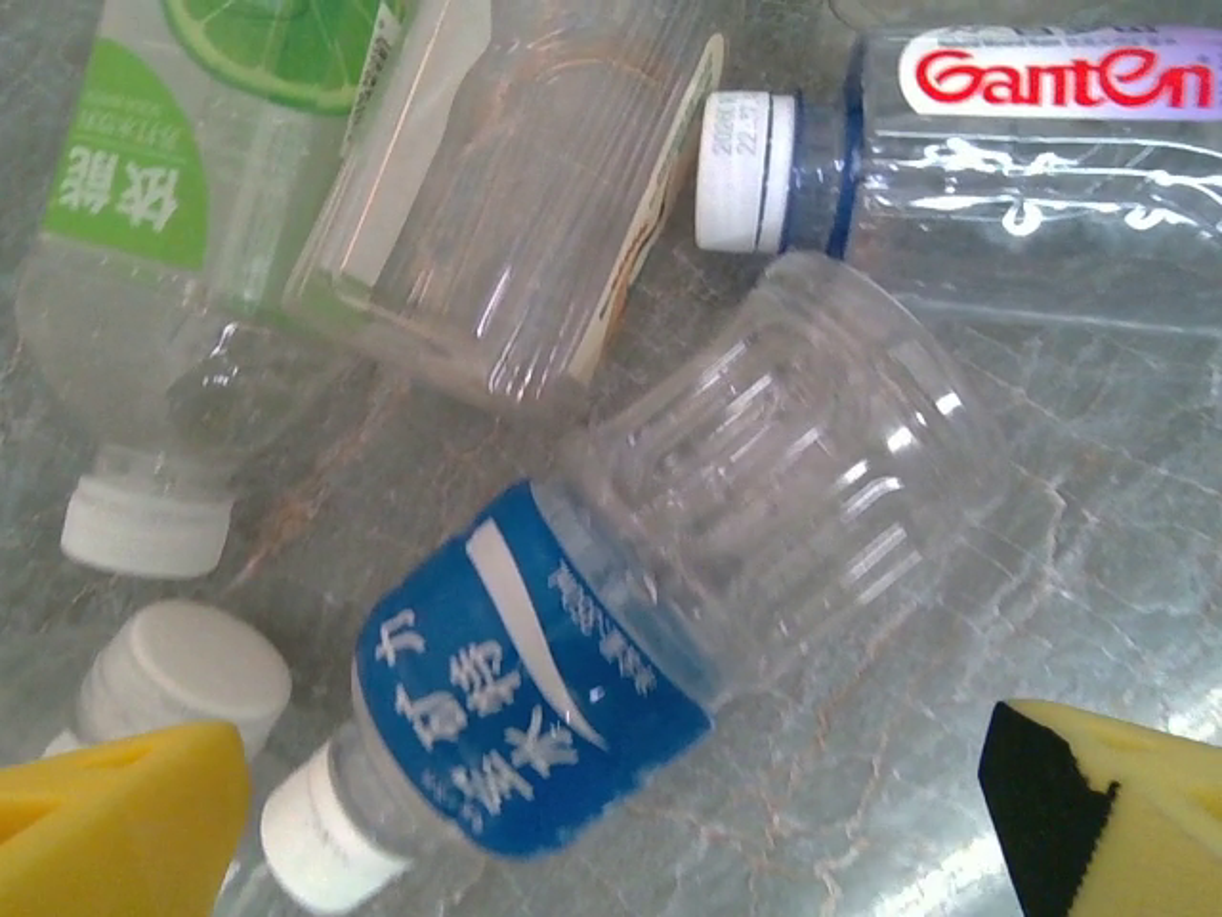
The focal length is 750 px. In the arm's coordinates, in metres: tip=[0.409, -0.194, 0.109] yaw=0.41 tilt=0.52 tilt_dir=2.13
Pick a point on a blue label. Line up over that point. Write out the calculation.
Blue label: at (516, 702)
Where the gripper would land: (629, 682)
Offset right in the picture ~ -0.019 m
Offset up in the picture ~ -0.003 m
Picture right, in the arm's axes = (cos(yaw), sin(yaw)) = (cos(0.41), sin(0.41)) = (0.917, 0.399)
Picture up, in the arm's axes = (-sin(yaw), cos(yaw)) = (-0.399, 0.917)
Move = offset right * picture right + offset up * picture up = -0.019 * (0.917, 0.399) + (-0.003) * (-0.399, 0.917) = (-0.016, -0.010) m
Target = tip + move = (0.409, -0.194) + (-0.016, -0.010) = (0.393, -0.204) m
Distance to move = sqrt((-0.016)**2 + (-0.010)**2) = 0.019 m
Lined up before moving (within 0.02 m)? 0.019 < 0.02, so yes
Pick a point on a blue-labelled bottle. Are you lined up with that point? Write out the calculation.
Blue-labelled bottle: at (569, 640)
Where the gripper would land: (629, 682)
Offset right in the picture ~ -0.009 m
Offset up in the picture ~ 0.007 m
Picture right, in the arm's axes = (cos(yaw), sin(yaw)) = (cos(0.41), sin(0.41)) = (0.917, 0.399)
Picture up, in the arm's axes = (-sin(yaw), cos(yaw)) = (-0.399, 0.917)
Move = offset right * picture right + offset up * picture up = -0.009 * (0.917, 0.399) + 0.007 * (-0.399, 0.917) = (-0.011, 0.003) m
Target = tip + move = (0.409, -0.194) + (-0.011, 0.003) = (0.398, -0.191) m
Distance to move = sqrt((-0.011)**2 + 0.003**2) = 0.011 m
Lined up (within 0.02 m)? 0.011 < 0.02, so yes
